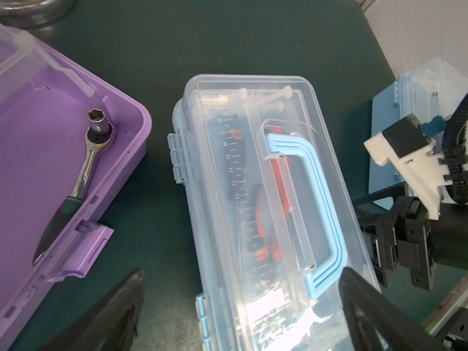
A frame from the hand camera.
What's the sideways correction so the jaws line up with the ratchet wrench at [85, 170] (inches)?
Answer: Left: 7.0 in.
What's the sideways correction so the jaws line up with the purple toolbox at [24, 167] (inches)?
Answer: Left: 9.1 in.
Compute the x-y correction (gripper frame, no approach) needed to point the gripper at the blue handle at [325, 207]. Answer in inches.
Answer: Right: 3.3 in; down: 1.2 in.
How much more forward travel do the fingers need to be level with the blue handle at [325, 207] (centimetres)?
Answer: 9.9 cm.
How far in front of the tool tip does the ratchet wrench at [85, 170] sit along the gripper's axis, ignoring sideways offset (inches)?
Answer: 5.3 in.
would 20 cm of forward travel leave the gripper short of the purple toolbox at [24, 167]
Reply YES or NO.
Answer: NO.
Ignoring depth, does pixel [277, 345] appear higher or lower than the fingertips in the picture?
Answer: Lower.
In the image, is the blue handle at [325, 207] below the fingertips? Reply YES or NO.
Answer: NO.
